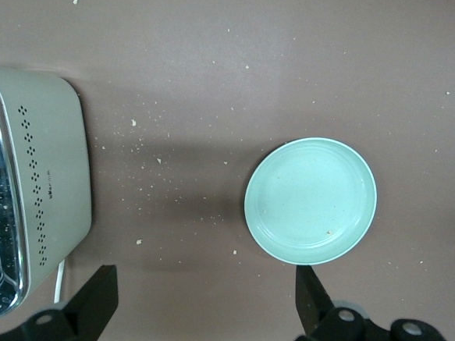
<question>How do I reposition the tool tip sideways and up or down so it's aimed at the toaster at pixel (32, 176)? Measure in cm. Answer in JSON. Use signs: + is left and down.</question>
<answer>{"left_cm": 18.1, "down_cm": -3.1}</answer>
<question>Does the crumb-dotted blue plate at pixel (311, 194) appear on the left or right relative to the tool tip? Answer in JSON.</question>
<answer>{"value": "right"}</answer>
